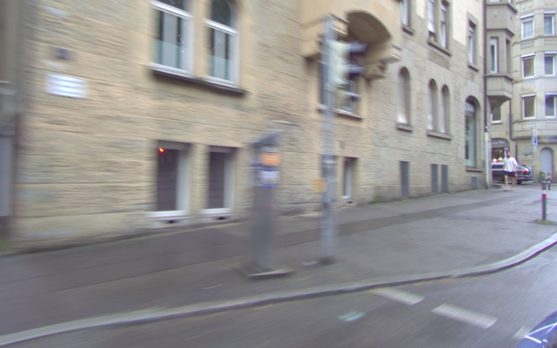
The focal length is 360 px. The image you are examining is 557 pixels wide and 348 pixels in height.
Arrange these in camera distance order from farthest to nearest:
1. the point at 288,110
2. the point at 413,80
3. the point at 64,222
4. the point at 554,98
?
the point at 554,98 → the point at 413,80 → the point at 288,110 → the point at 64,222

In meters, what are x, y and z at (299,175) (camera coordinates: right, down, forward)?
(0.49, 0.02, 8.70)

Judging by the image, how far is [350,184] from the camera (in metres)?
10.9

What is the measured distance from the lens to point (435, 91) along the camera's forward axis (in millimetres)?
14523

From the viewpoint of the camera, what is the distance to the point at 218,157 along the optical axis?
305 inches

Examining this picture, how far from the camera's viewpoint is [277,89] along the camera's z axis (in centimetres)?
827

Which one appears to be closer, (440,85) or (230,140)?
(230,140)

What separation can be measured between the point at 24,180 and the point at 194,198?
2830 mm

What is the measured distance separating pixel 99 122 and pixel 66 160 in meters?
0.75

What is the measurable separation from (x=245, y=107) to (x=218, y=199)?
1.98 m

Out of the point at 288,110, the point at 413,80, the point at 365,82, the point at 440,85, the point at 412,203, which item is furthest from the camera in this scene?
the point at 440,85

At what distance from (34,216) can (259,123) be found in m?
4.60

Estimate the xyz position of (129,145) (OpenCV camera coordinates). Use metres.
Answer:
(-2.48, -0.46, 5.79)

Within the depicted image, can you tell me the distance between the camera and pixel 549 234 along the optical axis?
7565 mm

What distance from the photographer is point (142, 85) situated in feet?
19.5

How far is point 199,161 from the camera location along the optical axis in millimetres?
6771

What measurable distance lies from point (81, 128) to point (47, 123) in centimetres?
47

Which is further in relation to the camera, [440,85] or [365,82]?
[440,85]

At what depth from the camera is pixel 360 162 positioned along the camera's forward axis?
10.7 metres

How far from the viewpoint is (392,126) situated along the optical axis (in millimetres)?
11919

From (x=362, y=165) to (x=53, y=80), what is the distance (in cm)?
815

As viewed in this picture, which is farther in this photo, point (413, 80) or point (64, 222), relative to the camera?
point (413, 80)

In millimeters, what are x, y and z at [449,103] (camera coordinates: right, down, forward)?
(6949, -2784, 15348)
